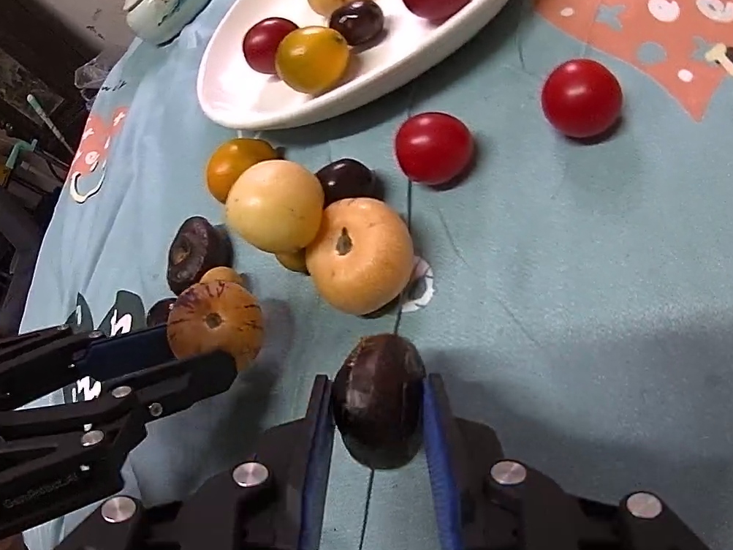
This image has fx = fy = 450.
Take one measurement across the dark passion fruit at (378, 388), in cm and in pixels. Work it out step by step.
True size ≈ 3.8 cm
Edge pixels: (374, 469), (381, 334)
Apparent size = √((381 - 374)² + (469 - 334)²) = 135 px
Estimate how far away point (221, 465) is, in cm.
19.2
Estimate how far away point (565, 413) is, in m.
0.133
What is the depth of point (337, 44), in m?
0.215
